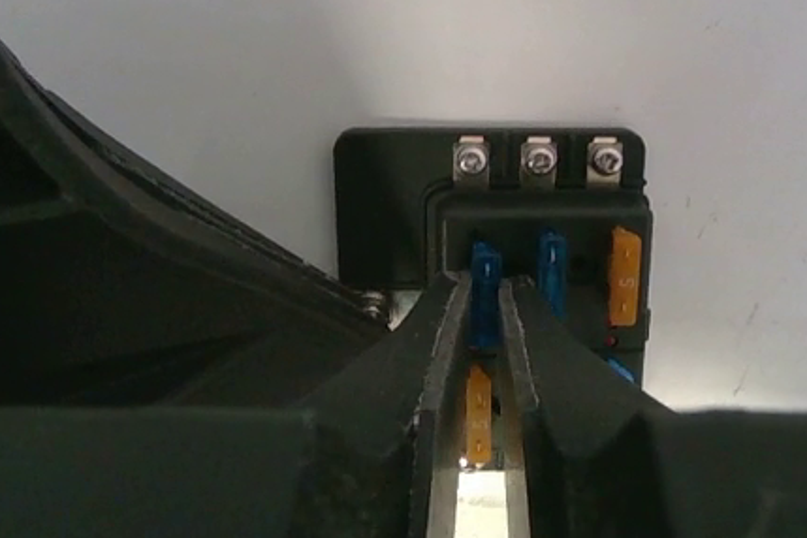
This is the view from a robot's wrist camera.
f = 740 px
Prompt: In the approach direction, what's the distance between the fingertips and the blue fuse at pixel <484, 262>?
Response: 0.6cm

